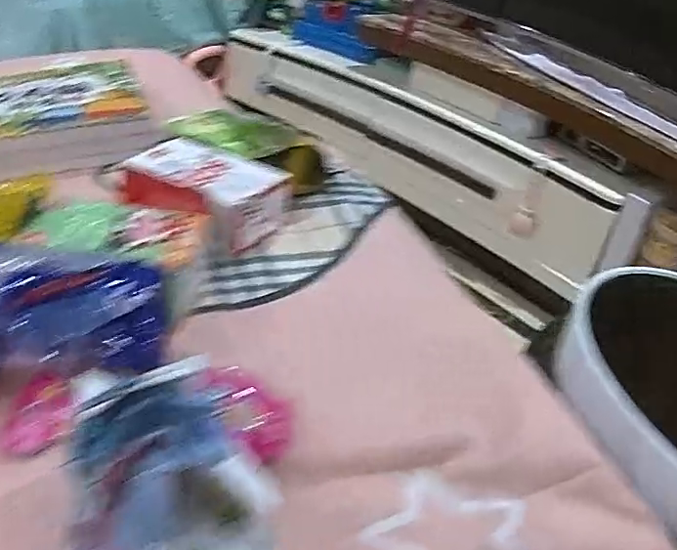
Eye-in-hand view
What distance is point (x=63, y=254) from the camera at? Depth: 21.8 centimeters.
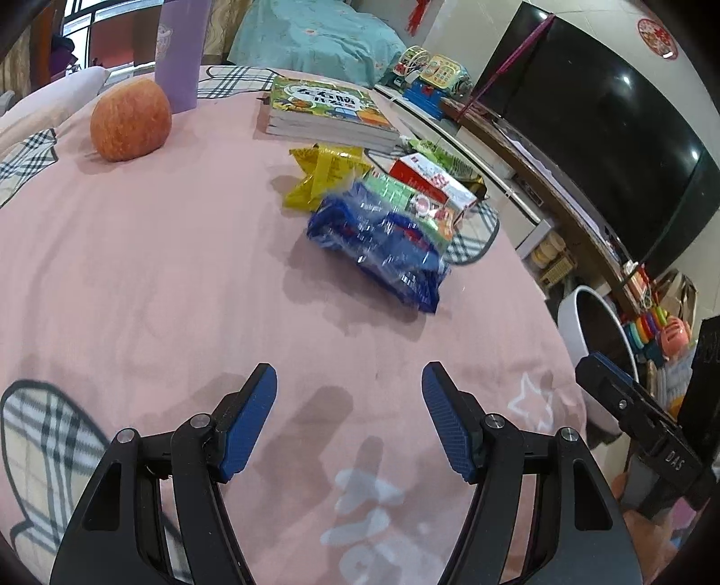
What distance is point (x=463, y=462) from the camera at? Depth: 6.6 centimeters.
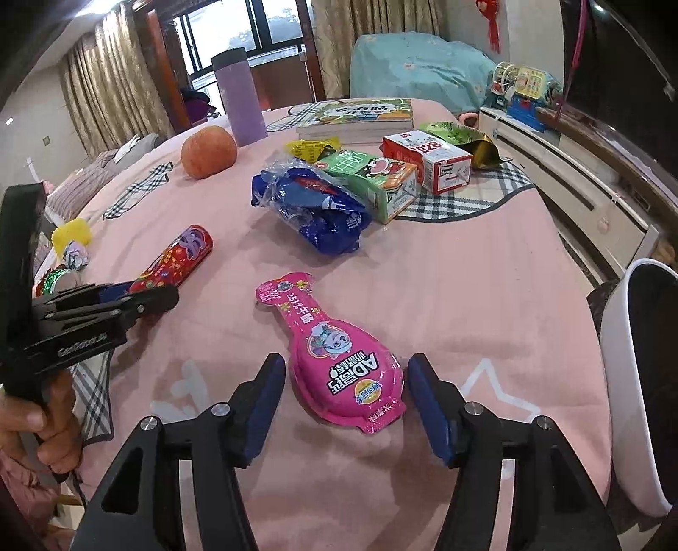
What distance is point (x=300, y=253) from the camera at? Depth: 18.4 centimeters.
